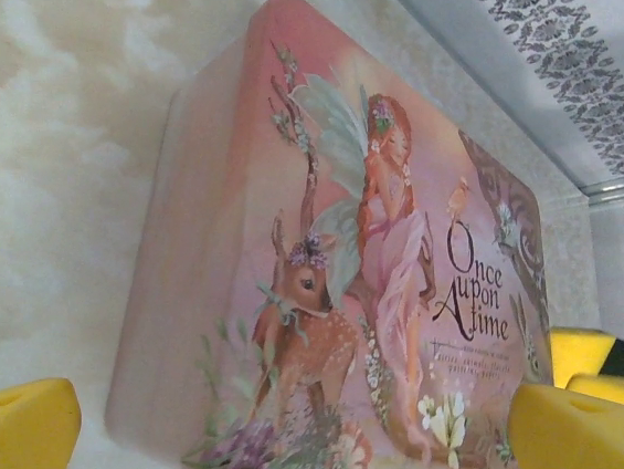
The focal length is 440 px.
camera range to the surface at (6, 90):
6.6 inches
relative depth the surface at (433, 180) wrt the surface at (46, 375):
2.3 inches
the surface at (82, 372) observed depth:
6.6 inches
